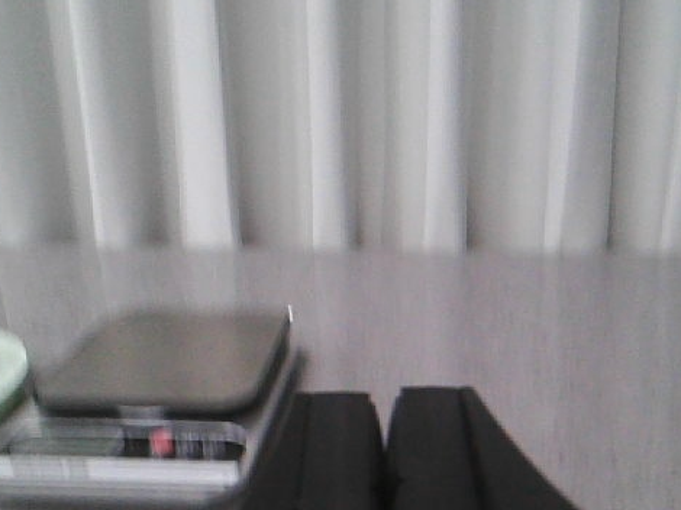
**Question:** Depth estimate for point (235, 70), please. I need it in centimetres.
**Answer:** 80.4

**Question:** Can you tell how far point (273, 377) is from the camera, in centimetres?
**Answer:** 46.3

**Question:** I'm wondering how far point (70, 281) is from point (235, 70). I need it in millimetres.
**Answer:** 289

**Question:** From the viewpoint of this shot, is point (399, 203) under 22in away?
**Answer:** no

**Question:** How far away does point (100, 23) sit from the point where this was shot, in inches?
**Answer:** 31.2

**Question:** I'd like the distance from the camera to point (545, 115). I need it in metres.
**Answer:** 0.767

